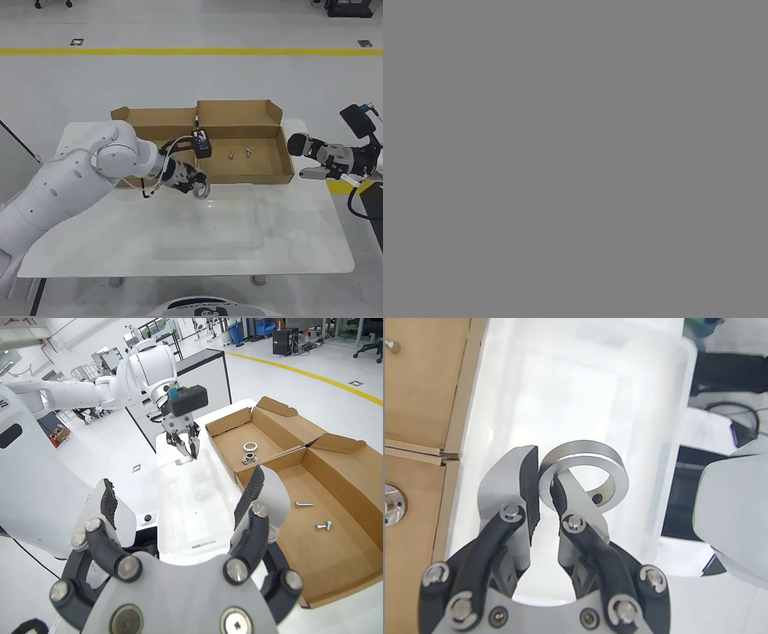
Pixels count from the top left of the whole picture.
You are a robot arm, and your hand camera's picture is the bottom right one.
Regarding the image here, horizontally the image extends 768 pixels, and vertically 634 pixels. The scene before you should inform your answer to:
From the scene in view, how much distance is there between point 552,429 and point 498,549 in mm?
242

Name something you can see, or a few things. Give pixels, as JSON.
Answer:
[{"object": "silver metal ring", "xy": [583, 474]}]

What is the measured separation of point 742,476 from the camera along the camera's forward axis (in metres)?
0.34

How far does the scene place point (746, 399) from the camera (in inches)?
48.57

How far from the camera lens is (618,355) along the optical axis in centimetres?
31.5

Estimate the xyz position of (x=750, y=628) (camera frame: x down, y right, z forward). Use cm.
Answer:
(98.6, 113.4, 146.8)

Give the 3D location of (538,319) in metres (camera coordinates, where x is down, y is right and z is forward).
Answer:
(-0.191, -0.045, 0.246)

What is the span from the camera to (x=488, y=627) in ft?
0.18

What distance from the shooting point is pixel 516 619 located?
0.193 ft

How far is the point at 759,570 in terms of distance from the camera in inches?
12.15

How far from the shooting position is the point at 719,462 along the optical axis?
0.40 meters

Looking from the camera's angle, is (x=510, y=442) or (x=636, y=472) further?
(x=636, y=472)

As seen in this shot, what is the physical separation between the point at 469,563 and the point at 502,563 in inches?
0.55

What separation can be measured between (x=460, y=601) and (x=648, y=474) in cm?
32.2

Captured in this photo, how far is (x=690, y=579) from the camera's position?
125.9 centimetres

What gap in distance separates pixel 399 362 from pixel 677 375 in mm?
357

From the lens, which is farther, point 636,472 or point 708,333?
point 708,333

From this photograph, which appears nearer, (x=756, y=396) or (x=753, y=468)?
(x=753, y=468)
